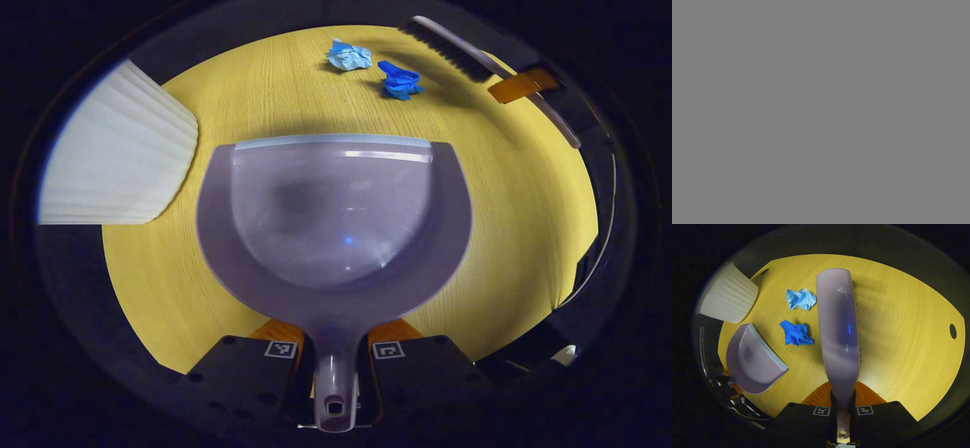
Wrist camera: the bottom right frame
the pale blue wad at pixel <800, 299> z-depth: 22.0 centimeters
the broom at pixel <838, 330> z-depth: 8.9 centimeters
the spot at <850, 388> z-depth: 9.1 centimeters
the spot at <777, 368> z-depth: 24.2 centimeters
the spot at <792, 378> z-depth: 22.7 centimeters
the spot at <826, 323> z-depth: 9.3 centimeters
